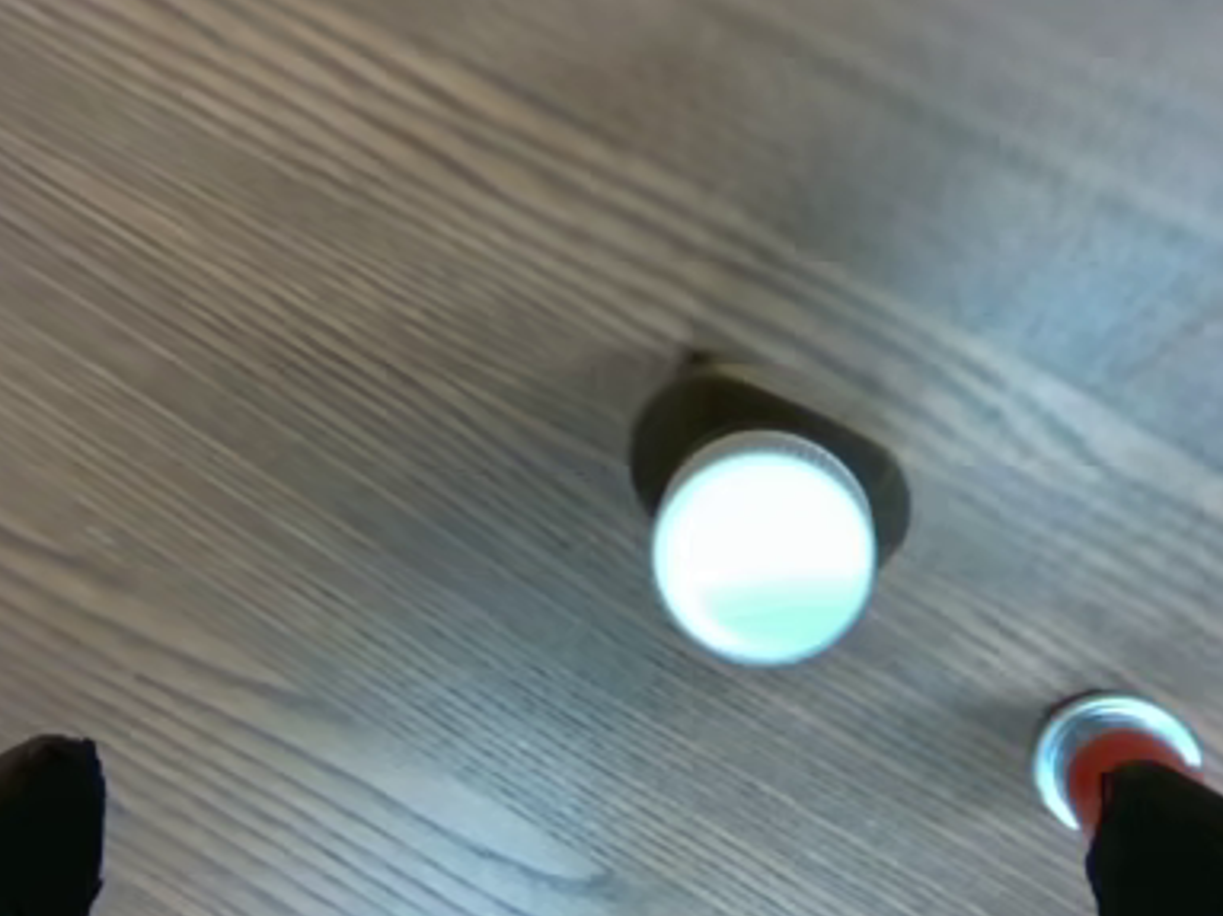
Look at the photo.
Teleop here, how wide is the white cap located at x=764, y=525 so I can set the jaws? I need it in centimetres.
Approx. 3.1 cm.
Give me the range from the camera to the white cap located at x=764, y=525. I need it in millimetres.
Approx. 145 mm.
